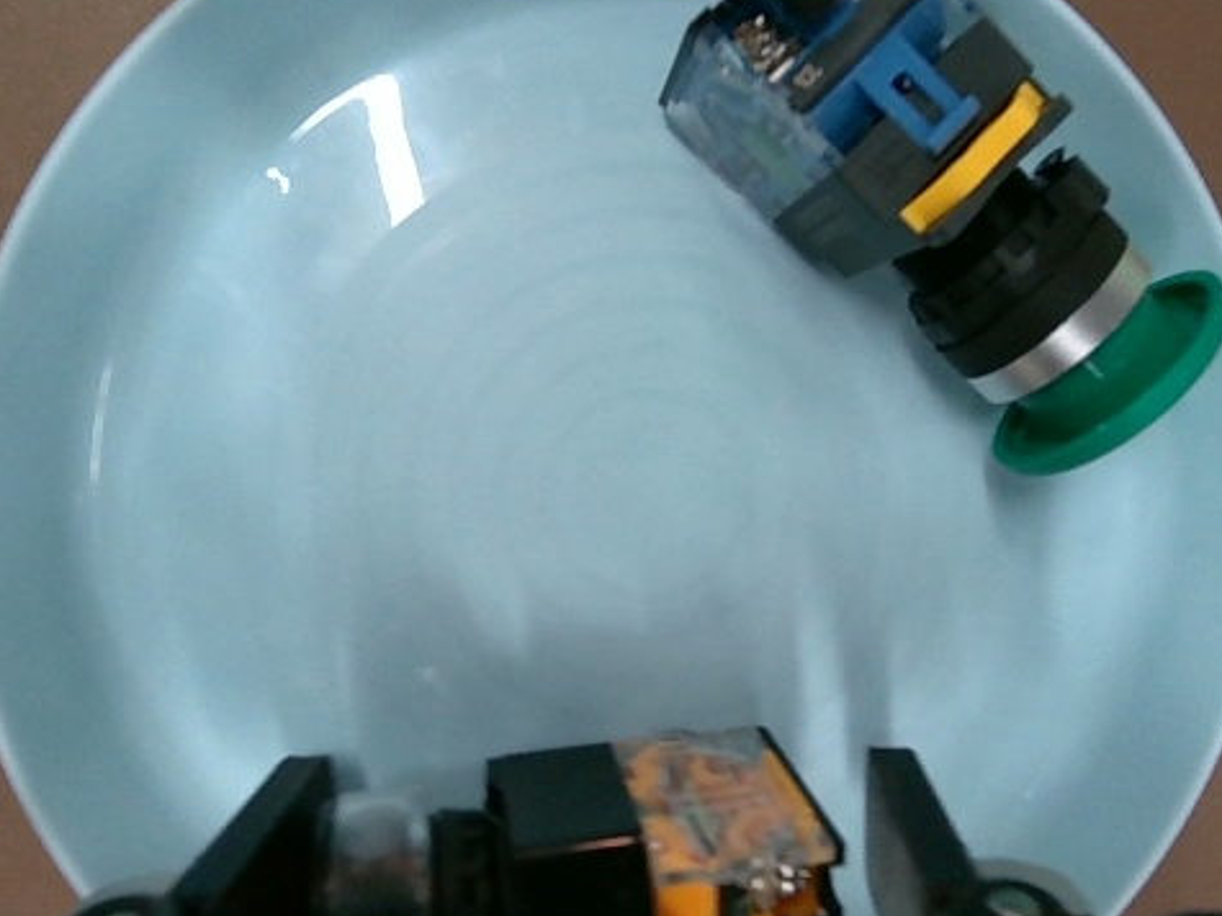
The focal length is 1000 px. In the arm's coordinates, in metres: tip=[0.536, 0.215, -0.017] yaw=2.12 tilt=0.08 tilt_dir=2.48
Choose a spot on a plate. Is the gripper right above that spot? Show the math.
Plate: pixel (415, 433)
Spot straight below the gripper: (603, 781)
Gap right in the picture: about -0.028 m
Gap up in the picture: about 0.059 m
Picture right, in the arm's axes = (cos(yaw), sin(yaw)) = (cos(2.12), sin(2.12)) = (-0.522, 0.853)
Picture up, in the arm's axes = (-sin(yaw), cos(yaw)) = (-0.853, -0.522)
Move = gap right * picture right + gap up * picture up = -0.028 * (-0.522, 0.853) + 0.059 * (-0.853, -0.522) = (-0.036, -0.055) m
Target = tip + move = (0.536, 0.215) + (-0.036, -0.055) = (0.500, 0.160) m
Length of the move = sqrt((-0.036)^2 + (-0.055)^2) = 0.066 m
Lined up (within 0.02 m)? 0.066 >= 0.02, so no
